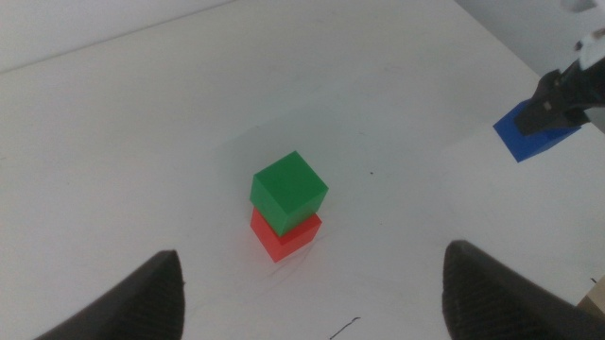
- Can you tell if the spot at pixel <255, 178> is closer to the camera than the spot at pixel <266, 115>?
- yes
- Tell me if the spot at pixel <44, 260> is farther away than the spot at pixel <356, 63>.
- no
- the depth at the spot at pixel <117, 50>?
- roughly 58.2 centimeters
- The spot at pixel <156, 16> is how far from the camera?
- roughly 59.7 centimeters
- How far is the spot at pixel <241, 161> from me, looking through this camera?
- roughly 52.4 centimeters
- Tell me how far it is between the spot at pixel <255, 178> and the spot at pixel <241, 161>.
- roughly 14.8 centimeters
